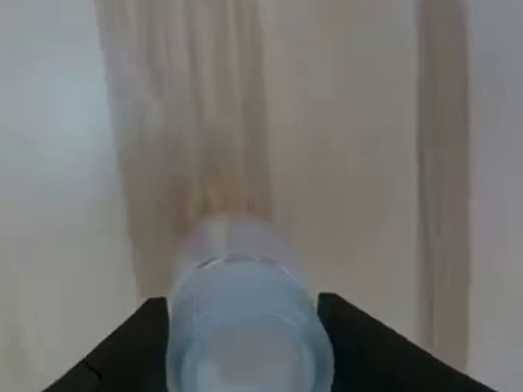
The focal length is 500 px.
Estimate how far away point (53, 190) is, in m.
0.161
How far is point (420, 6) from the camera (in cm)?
13.8
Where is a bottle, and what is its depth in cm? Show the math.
Position in the image: (249, 338)
Opposite edges: (170, 331), (324, 331)
Size in the image = 324 - 170 = 154 px
Physical size ≈ 2.7 cm
Depth = focal length · physical size / size in the image = 500 · 2.7 / 154 = 8.8 cm
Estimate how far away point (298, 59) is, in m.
0.144
